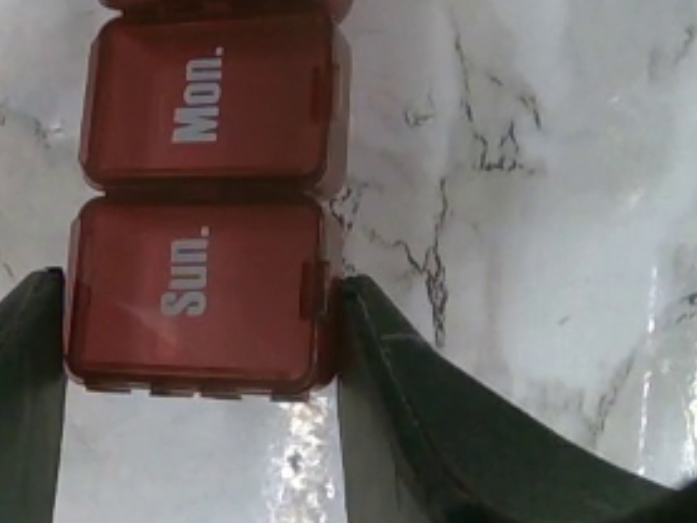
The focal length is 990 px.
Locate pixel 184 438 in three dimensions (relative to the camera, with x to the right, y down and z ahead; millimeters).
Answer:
(-36, 39, 217)

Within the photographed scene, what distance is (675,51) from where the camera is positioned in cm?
19.3

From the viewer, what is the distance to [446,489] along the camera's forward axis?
7.7 centimetres

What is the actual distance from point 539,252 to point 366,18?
5.9cm

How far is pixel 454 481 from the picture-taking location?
0.079 metres

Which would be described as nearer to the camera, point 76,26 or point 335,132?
point 335,132

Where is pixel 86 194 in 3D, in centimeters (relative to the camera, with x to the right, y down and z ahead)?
(-5.8, -1.5, 21.3)

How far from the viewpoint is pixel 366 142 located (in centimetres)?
20.3

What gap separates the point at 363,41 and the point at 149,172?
0.076m

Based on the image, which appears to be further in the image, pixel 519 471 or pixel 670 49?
pixel 670 49

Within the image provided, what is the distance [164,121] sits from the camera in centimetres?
14.0

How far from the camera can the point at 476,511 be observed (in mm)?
68

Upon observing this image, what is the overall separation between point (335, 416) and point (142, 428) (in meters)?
0.043

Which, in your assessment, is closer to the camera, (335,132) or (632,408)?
(335,132)

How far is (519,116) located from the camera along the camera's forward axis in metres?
0.198

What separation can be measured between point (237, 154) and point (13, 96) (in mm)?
98

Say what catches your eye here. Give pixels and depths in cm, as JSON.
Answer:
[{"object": "pill box", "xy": [205, 104], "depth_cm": 13.9}]

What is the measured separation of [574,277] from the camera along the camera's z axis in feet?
0.661
